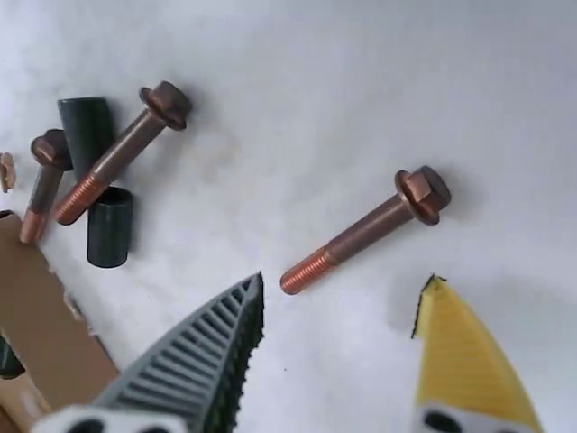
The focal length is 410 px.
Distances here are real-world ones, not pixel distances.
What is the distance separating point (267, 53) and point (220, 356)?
0.107m

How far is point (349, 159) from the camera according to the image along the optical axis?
0.149 metres

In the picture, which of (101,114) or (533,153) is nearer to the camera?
(533,153)

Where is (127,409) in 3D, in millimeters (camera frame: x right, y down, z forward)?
(-31, 37, 79)

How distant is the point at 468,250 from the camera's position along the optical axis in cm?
14.2

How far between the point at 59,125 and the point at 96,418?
0.568 ft

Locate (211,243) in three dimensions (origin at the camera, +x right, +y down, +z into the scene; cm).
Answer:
(-3.6, 1.1, 18.9)

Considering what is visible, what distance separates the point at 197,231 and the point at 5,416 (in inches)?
10.34

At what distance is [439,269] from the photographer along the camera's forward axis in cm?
14.8

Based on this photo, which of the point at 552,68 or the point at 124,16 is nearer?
the point at 552,68

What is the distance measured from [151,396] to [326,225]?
96mm

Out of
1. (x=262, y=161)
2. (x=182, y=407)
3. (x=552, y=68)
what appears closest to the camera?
(x=182, y=407)

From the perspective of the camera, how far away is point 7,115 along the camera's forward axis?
21.6 cm

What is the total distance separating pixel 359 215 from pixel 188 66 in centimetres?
9.0

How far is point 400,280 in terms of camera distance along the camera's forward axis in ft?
0.511

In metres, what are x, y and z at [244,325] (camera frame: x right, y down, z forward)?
(-0.012, 0.028, 0.107)

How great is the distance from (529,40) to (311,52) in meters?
0.067

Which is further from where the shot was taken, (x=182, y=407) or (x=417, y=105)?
(x=417, y=105)

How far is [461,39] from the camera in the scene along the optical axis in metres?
0.123

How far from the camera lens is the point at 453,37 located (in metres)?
0.124

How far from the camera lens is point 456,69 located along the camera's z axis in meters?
0.126

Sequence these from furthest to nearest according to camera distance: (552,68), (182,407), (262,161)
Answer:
(262,161) → (552,68) → (182,407)

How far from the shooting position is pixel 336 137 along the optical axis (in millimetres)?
149
